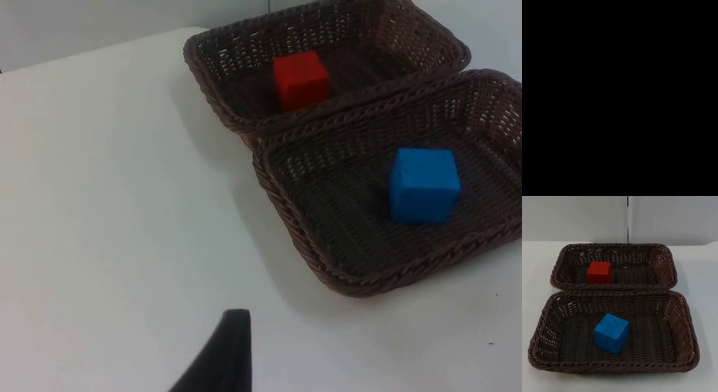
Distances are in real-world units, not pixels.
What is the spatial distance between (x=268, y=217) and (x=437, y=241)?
0.535 feet

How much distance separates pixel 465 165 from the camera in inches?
20.65

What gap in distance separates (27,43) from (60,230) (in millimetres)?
312

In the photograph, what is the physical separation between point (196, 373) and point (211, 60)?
0.565 m

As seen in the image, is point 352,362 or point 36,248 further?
point 36,248

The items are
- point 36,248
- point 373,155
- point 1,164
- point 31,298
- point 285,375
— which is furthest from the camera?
point 1,164

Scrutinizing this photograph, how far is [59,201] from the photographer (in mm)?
532

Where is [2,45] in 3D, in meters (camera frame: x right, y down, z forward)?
(-0.344, -0.210, 0.662)

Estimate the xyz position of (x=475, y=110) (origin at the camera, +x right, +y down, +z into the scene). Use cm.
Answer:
(23.0, -10.2, 54.7)

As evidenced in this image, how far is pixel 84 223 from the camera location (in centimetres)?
51.1

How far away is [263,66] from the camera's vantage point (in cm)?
63.7

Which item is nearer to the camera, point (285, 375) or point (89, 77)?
point (285, 375)

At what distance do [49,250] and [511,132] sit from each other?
482mm

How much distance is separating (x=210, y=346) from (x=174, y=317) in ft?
1.182

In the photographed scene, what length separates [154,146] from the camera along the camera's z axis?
1.904 feet

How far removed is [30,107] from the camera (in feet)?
2.085

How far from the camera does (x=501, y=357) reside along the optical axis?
405mm

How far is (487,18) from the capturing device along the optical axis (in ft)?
2.368

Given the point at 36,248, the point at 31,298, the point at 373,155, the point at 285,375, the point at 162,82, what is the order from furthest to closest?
the point at 162,82, the point at 373,155, the point at 36,248, the point at 31,298, the point at 285,375

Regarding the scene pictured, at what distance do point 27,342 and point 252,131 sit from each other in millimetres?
275

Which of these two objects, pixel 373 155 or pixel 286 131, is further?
pixel 373 155

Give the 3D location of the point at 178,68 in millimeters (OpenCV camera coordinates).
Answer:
(-114, -183, 676)

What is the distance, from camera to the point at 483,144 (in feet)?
1.774
